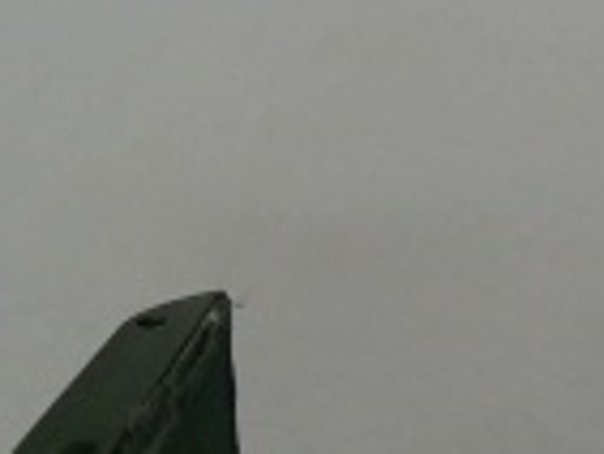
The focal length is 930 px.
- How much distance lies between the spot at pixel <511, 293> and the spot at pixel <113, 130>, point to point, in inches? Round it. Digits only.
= 4
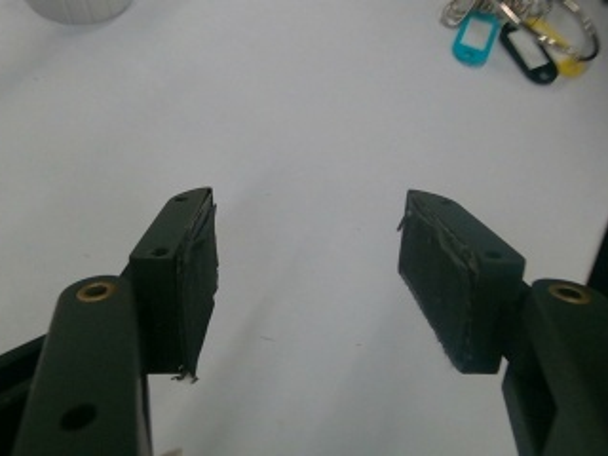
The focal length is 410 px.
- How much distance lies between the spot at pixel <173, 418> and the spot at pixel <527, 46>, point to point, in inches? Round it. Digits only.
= 11
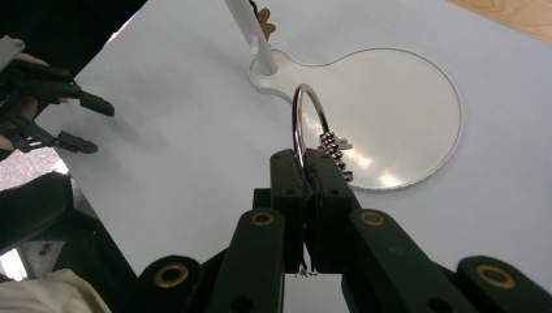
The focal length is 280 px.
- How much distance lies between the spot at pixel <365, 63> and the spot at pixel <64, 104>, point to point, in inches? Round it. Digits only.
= 19
